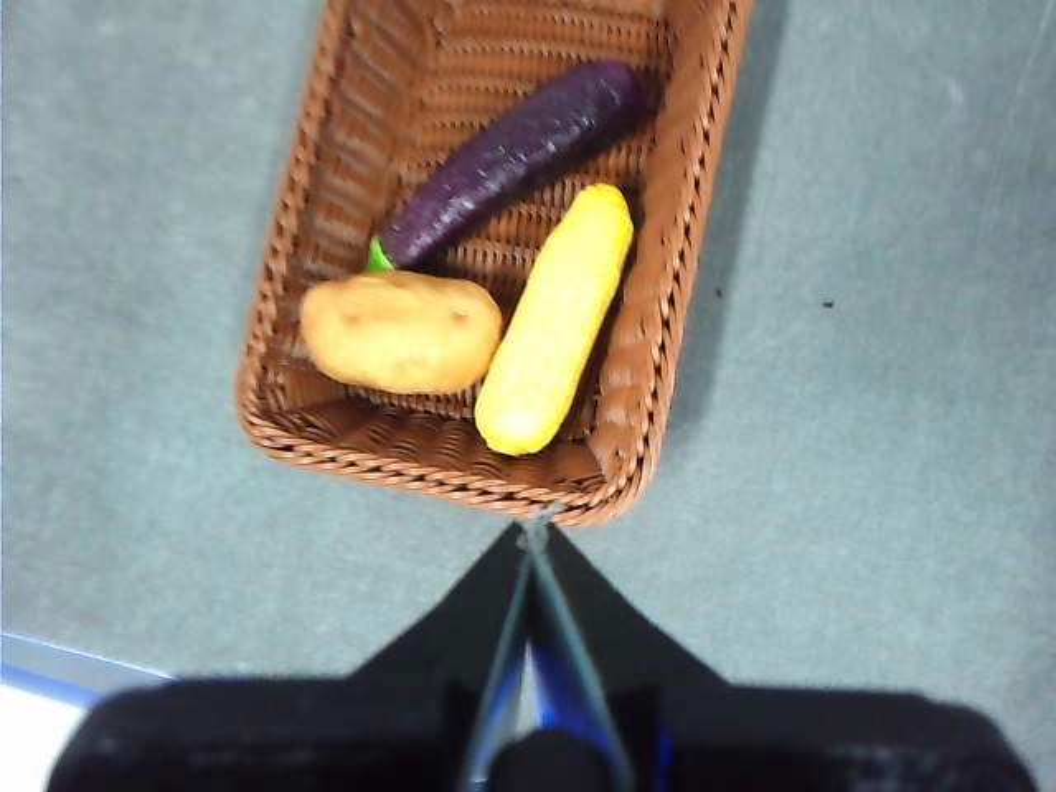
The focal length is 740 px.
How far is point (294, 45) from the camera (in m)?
0.42
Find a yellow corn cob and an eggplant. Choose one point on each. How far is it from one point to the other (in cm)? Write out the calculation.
Yellow corn cob: at (545, 350), depth ≈ 33.1 cm
Eggplant: at (578, 114), depth ≈ 34.6 cm
Offset in the image plane ≈ 11.1 cm
Depth offset = 34.6 - 33.1 = 1.5 cm
Straight-line distance = √(offset in the image plane² + depth offset²) = √(11.1² + 1.5²) = 11.2 cm
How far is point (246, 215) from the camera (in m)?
0.41
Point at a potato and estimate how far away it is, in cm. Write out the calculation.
Position in the image: (393, 330)
Opposite edges: (300, 316), (496, 346)
Size in pixels = √((496 - 300)² + (346 - 316)²) = 198 px
Physical size ≈ 8.9 cm
Distance from the camera = focal length × physical size / size in pixels = 740 × 8.9 / 198 = 33.3 cm
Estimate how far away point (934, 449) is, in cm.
35.9
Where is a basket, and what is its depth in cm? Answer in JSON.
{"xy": [408, 75], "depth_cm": 39.4}
